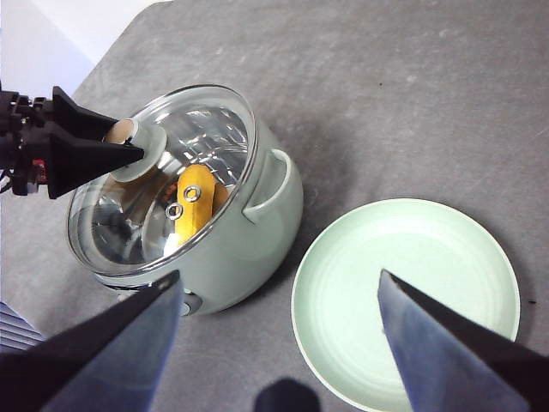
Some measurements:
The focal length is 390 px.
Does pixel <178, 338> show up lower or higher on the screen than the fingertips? Pixel <178, 338> is lower in the image.
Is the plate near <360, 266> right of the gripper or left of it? From what I can see, right.
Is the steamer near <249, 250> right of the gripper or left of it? From what I can see, left.
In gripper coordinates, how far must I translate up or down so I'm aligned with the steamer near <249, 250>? You'd move 10.5 cm down.
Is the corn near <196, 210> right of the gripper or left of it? From what I can see, left.
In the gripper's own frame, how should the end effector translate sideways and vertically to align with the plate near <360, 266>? Shift 8.3 cm right and 13.3 cm down.
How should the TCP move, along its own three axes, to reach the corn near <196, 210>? It's 9.1 cm left, 8.4 cm down and 27.0 cm forward in the gripper's frame.
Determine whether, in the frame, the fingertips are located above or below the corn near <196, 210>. In the frame, the fingertips are below the corn near <196, 210>.
